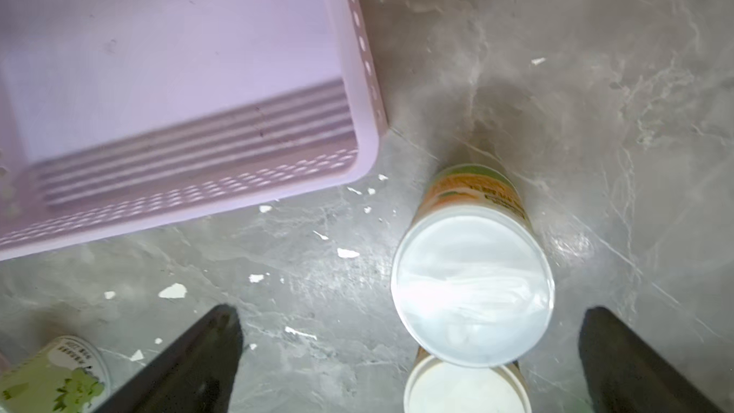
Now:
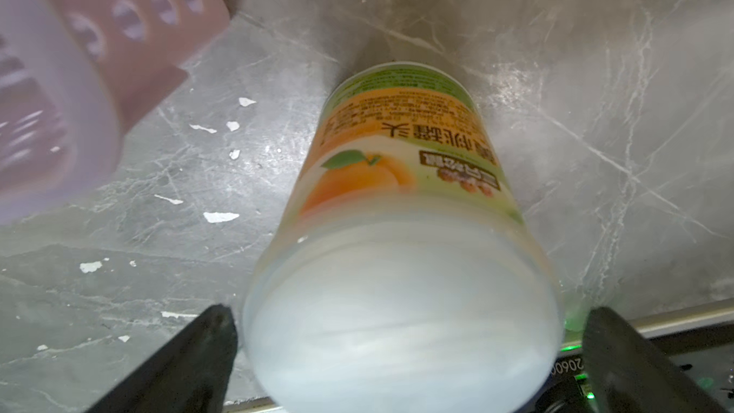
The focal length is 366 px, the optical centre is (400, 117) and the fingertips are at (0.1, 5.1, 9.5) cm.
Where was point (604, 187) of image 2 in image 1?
[616, 274]
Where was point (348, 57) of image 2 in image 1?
[444, 157]
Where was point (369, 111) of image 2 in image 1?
[458, 180]
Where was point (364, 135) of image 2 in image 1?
[456, 187]
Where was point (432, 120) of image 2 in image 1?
[492, 187]
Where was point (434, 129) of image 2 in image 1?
[492, 190]
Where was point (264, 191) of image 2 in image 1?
[379, 239]
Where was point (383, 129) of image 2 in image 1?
[466, 186]
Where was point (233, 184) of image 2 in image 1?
[362, 231]
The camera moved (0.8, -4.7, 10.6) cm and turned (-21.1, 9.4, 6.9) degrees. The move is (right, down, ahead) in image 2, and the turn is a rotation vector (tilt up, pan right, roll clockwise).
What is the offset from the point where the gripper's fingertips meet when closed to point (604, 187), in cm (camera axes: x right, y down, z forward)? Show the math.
Match in image 1: (616, 274)
Lens distortion: small, but non-square pixels can throw off triangulation
Estimated depth ≈ 17.9 cm
Right of the camera ≈ 10.0 cm
Down from the camera ≈ 3.2 cm
From the fingertips = (right, down, depth) − fingertips = (10.0, 3.2, 17.9) − (0.1, 5.1, 9.5) = (9.9, -1.9, 8.4) cm
Between the fingers? no
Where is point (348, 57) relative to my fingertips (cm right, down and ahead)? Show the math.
Match in image 1: (444, 157)
Lens distortion: small, but non-square pixels can throw off triangulation
Estimated depth ≈ 14.8 cm
Right of the camera = (x − centre x) × depth ÷ focal length = (348 − 400) × 14.8 ÷ 366 = -2.1 cm
Down from the camera = (y − centre y) × depth ÷ focal length = (57 − 117) × 14.8 ÷ 366 = -2.4 cm
From the fingertips = (right, down, depth) − fingertips = (-2.1, -2.4, 14.8) − (0.1, 5.1, 9.5) = (-2.2, -7.5, 5.3) cm
Between the fingers? no
